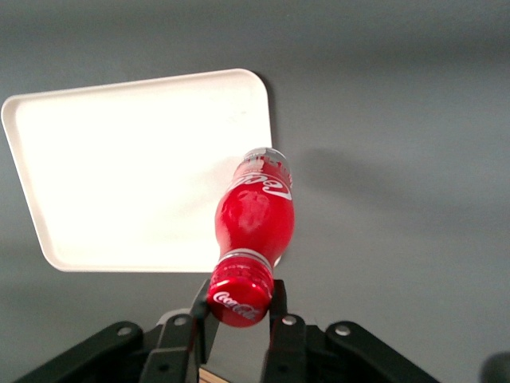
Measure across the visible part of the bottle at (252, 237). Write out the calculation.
Physical size ≈ 4.0 cm
Edges: (216, 233), (289, 241)
Size in the image = √((289 − 216)² + (241 − 233)²) = 73 px
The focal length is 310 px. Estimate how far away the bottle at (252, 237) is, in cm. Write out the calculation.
Depth = focal length × physical size / size in the image = 310 × 4.0 / 73 = 17.0 cm
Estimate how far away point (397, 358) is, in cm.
8.8
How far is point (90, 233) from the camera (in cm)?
46.1
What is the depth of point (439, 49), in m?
0.325
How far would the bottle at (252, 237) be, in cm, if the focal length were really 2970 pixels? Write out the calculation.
Depth = focal length × physical size / size in the image = 2970 × 4.0 / 73 = 162.7 cm
